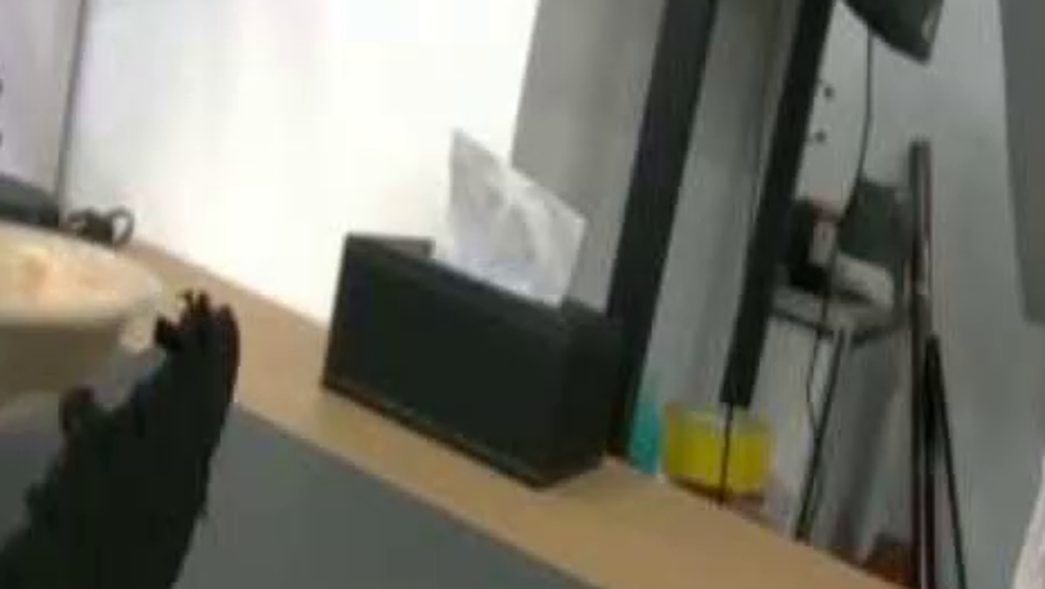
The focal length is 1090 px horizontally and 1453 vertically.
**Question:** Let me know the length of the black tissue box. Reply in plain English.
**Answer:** 23.0 centimeters.

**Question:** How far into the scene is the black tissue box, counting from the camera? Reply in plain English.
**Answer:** It's 80.6 centimeters away.

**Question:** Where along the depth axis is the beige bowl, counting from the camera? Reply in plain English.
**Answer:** 51.3 centimeters or so.

